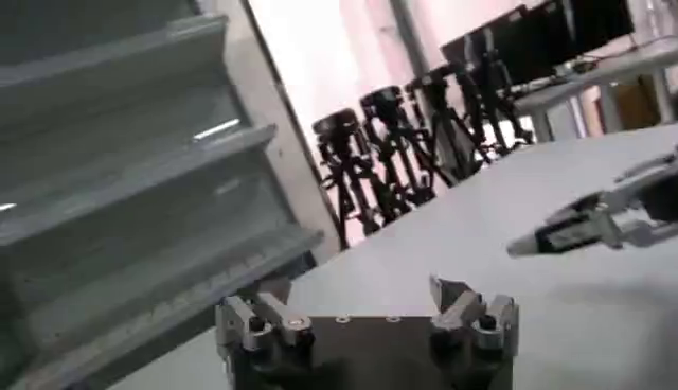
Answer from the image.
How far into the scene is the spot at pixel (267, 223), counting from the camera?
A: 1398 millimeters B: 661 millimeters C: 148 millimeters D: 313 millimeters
A
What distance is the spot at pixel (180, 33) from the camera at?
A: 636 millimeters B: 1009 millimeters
B
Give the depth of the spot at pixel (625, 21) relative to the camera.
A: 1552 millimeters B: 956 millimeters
A
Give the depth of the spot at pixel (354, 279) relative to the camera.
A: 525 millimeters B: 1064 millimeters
A
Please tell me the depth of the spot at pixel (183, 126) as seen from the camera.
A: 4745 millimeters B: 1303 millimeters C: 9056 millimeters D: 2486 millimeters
B
